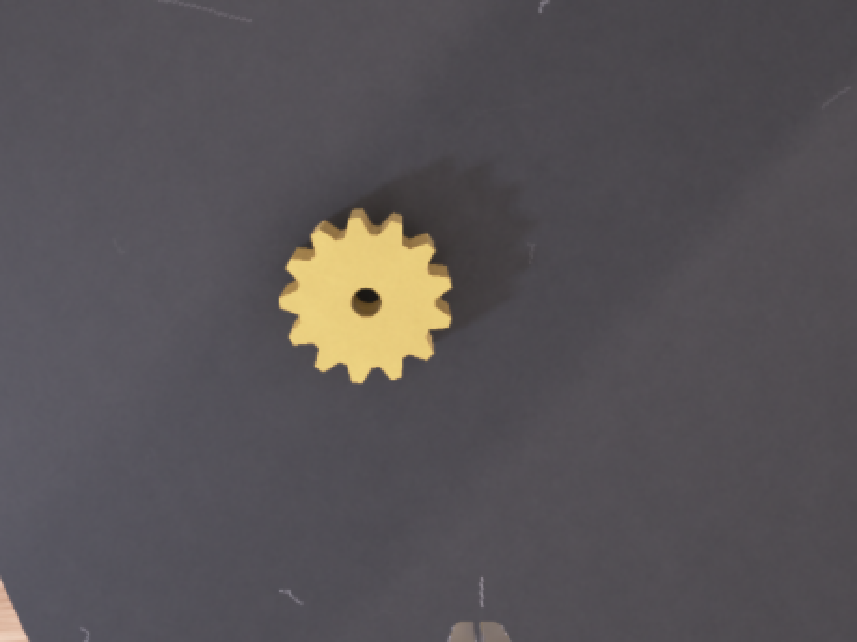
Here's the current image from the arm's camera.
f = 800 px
The gear at x=354, y=319 lies to the gripper's left.
Along the tool axis, the gear at x=354, y=319 sits beyond the tool tip by 9.0 centimeters.
The displacement from the fingertips to the point at x=310, y=641 in the end-effector frame is 4.0 centimeters to the left, 8.1 centimeters down and 10.5 centimeters forward.
Horizontally, the point at x=166, y=553 is offset from the gripper to the left.
To face the gear at x=354, y=319 head-on, the arm should shift in its camera frame up.
The along-axis distance from the fingertips to the point at x=166, y=553 works out to 10.4 centimeters.
